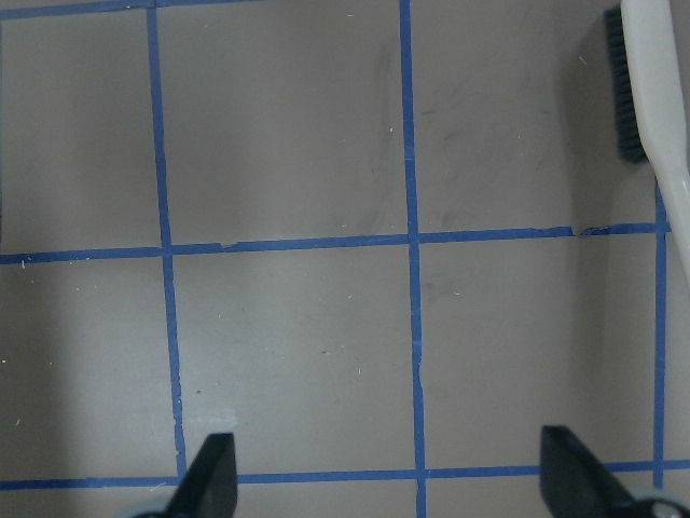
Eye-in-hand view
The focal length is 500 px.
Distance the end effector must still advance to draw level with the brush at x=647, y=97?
About 28.1 centimeters
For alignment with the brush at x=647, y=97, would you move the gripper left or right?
Right
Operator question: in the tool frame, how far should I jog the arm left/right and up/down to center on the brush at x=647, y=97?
Right: 23.9 centimeters, up: 16.7 centimeters
